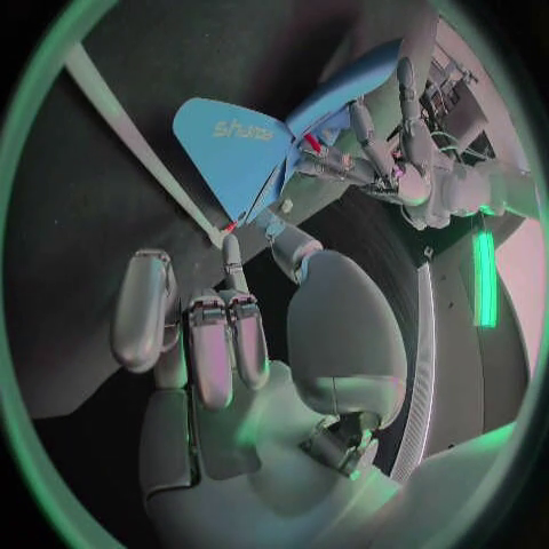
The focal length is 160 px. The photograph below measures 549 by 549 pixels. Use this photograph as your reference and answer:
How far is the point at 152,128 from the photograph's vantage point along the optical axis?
0.06 metres

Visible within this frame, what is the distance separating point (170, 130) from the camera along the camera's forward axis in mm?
67
